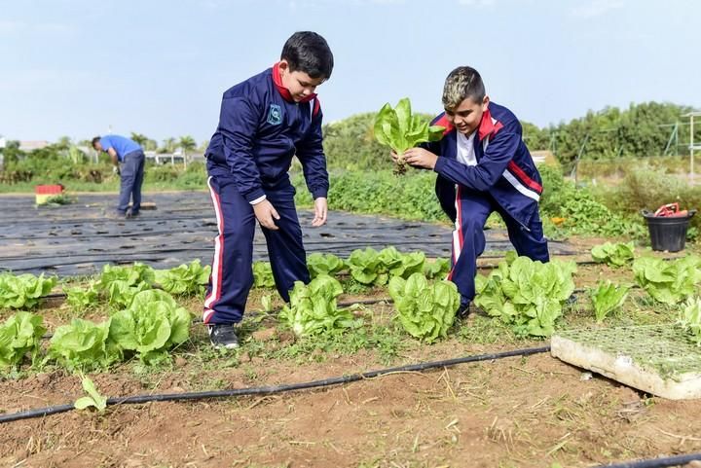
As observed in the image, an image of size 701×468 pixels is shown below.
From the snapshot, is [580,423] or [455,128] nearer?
[580,423]

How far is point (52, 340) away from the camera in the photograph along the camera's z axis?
284 cm

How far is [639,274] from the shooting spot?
404cm

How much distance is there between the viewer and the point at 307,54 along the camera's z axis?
3174mm

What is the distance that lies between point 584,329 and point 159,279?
275cm

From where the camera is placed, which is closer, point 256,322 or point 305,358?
point 305,358

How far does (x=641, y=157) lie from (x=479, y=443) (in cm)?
2211

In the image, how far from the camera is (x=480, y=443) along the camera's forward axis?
2.22 metres

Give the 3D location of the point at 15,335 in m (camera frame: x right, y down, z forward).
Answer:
(-1.53, 0.46, 2.91)

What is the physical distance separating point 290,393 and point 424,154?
159 cm

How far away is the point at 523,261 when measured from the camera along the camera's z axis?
3.47m

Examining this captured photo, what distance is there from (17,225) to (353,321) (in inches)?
347

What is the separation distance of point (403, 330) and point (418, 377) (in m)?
0.66

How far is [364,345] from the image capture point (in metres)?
3.26

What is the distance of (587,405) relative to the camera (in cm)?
252

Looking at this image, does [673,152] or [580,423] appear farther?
[673,152]

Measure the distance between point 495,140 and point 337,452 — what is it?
2152 mm

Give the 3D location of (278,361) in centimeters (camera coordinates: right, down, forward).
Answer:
(-35, 62, 312)

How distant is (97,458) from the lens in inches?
87.5

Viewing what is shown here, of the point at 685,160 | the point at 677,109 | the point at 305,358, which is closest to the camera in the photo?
the point at 305,358

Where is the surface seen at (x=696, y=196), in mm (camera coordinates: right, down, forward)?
(4295, -471, 7918)

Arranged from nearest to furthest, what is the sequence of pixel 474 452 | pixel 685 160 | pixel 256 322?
1. pixel 474 452
2. pixel 256 322
3. pixel 685 160

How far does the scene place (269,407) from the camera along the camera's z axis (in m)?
2.62
